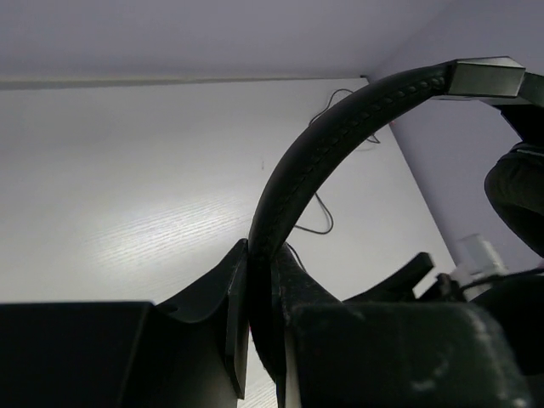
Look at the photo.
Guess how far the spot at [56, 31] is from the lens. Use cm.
about 44.1 centimeters
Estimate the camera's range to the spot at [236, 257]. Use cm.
about 11.6 centimeters
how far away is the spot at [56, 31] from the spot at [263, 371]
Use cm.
about 57.0 centimeters
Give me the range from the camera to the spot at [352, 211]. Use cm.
about 73.5 centimeters
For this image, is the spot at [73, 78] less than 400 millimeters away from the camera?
no
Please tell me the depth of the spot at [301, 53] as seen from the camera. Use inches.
about 28.0 inches
